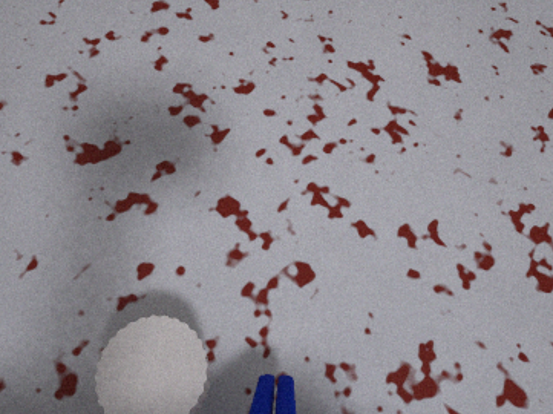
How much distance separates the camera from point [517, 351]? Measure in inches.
Around 6.4 inches.

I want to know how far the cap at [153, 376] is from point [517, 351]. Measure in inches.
Around 4.6 inches.

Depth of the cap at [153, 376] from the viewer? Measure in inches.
Around 5.0 inches.

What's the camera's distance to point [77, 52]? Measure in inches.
Around 7.8 inches.

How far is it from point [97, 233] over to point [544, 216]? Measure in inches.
Around 6.6 inches.

